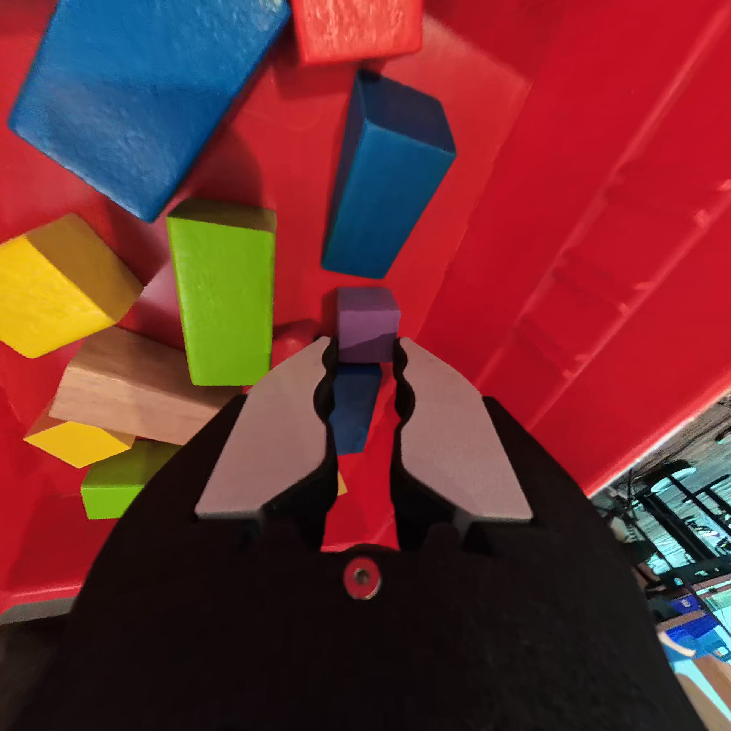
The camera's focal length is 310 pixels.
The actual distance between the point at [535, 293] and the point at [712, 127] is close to 51 mm.
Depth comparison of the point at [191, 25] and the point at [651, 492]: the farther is the point at [651, 492].
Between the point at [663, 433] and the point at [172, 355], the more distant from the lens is the point at [172, 355].
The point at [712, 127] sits 68 mm from the camera.
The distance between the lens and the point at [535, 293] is 106 mm.
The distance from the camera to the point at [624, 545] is 2364 mm.
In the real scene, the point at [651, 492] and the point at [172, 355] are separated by 3866 mm, point to point.
